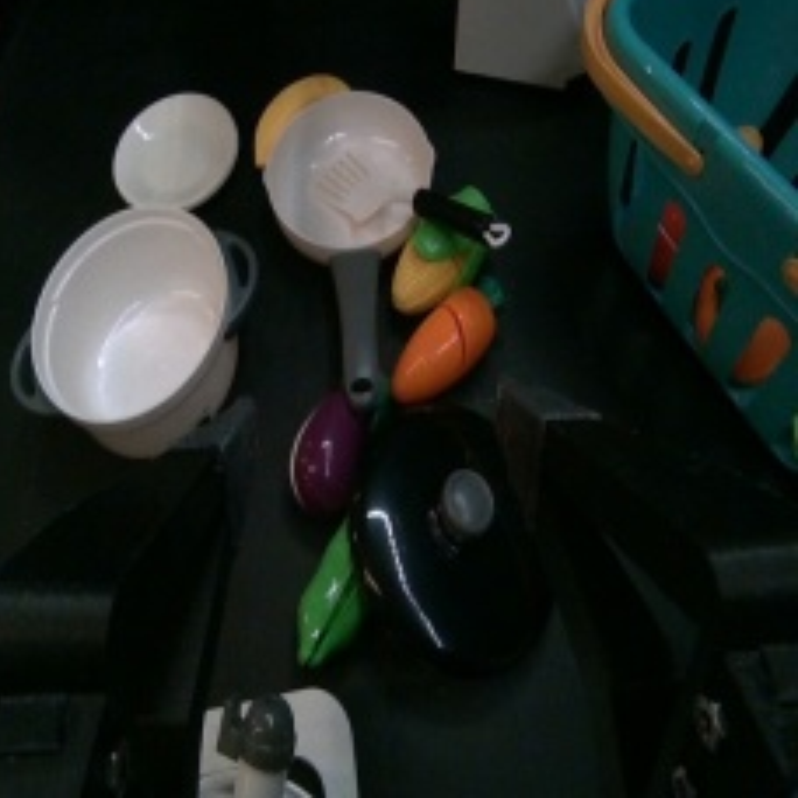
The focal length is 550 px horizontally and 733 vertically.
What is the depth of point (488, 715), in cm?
26.5
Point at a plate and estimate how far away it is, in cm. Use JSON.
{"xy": [180, 148], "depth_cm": 43.1}
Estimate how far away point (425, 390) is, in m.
0.319
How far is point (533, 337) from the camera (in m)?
0.346
